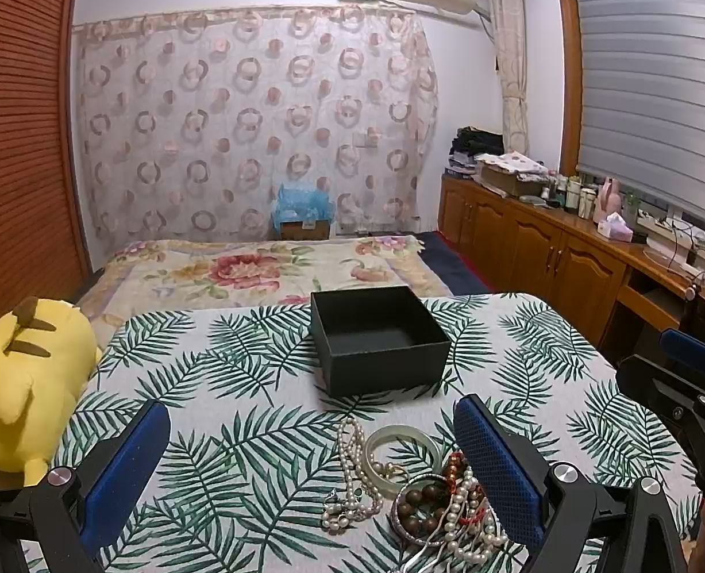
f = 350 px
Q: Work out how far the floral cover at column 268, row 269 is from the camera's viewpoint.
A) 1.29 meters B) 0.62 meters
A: A
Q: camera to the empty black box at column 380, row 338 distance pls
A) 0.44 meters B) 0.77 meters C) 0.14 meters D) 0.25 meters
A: A
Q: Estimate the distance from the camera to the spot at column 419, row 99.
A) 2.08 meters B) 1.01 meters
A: A
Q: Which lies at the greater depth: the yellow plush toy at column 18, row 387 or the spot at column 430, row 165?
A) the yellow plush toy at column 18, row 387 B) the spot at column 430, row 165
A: B
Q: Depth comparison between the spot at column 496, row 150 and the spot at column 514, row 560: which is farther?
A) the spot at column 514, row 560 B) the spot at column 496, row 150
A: B
